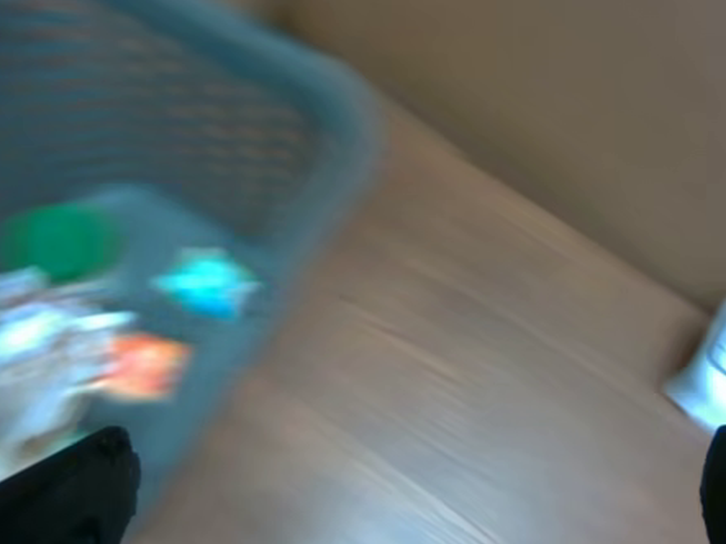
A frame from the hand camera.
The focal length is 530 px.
Need depth of the surface at (282, 277) from the camera. Roughly is fine. Spell it out.
two hundred seventy-eight millimetres

Need depth of the surface at (433, 30) from the camera. Roughly is fine. Spell it out.
six hundred fourteen millimetres

Need depth of the surface at (92, 226) from the camera. Roughly is fine. Spell it out.
four hundred fifty-two millimetres

Need depth of the surface at (707, 425) from the camera. Roughly is fine. Spell it out.
five hundred sixty-eight millimetres

Need depth of the surface at (361, 48) from the camera. Roughly is fine. Spell it out.
seven hundred eleven millimetres

Need depth of the surface at (108, 12) from the camera. Roughly is fine. Spell it out.
three hundred seventy-six millimetres

what is distance of the surface at (359, 312) to the camera
Roughly is fine. Spell it out.
five hundred eighty-one millimetres

